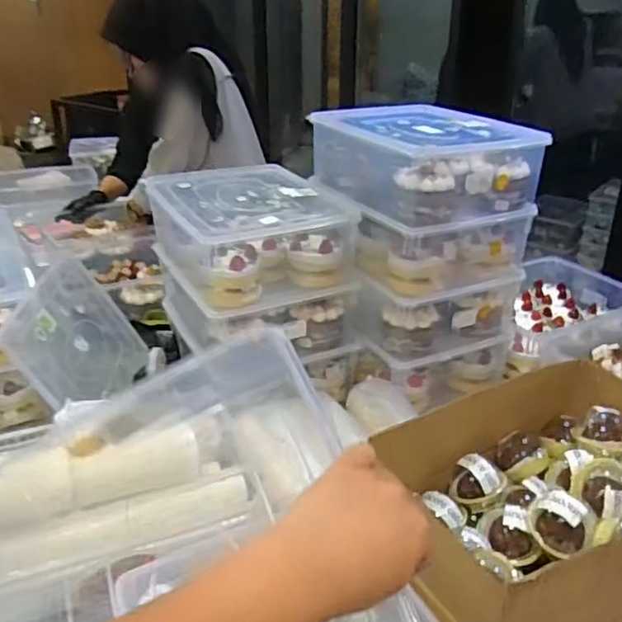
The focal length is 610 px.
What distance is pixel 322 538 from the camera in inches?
12.79

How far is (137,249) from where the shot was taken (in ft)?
5.546

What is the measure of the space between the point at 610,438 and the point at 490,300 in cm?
35.7

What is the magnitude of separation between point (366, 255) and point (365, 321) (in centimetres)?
14.4

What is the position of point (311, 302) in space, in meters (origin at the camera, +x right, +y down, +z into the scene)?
(0.001, -0.016, 1.123)

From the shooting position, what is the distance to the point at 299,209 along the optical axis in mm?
1059

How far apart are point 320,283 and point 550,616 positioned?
651 millimetres

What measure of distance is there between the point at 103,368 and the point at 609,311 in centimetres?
108.4

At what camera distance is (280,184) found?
3.905ft

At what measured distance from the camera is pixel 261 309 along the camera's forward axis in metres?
1.093

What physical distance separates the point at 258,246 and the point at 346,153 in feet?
0.810

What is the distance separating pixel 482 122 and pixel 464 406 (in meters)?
0.540

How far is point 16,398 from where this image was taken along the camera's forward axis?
3.674 ft

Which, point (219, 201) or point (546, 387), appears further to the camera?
point (219, 201)

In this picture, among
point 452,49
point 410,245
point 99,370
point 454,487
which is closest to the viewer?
point 454,487

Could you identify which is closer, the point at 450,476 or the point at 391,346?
the point at 450,476

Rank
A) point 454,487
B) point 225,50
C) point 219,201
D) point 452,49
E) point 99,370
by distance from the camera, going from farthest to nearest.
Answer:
point 452,49
point 225,50
point 99,370
point 219,201
point 454,487

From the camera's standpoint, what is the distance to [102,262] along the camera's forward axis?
1.680 metres

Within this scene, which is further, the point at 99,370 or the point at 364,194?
the point at 99,370

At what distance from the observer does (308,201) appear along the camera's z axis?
1093mm

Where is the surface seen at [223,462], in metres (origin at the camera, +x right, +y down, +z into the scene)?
(-0.135, 0.233, 0.945)

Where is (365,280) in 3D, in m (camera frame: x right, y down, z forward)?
(0.095, -0.054, 1.083)

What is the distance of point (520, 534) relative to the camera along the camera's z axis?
769 mm
